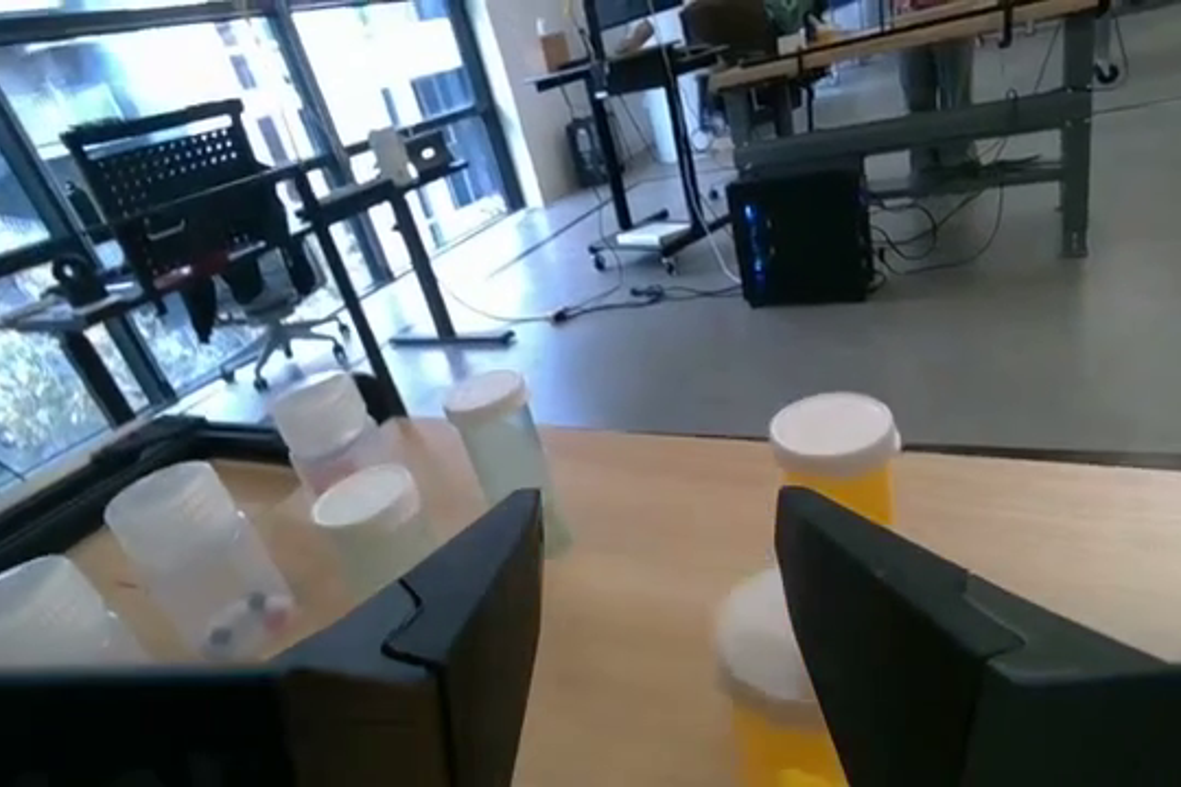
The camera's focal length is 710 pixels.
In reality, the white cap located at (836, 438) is 2.7 cm wide.
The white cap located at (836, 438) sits 15.3 cm from the camera.
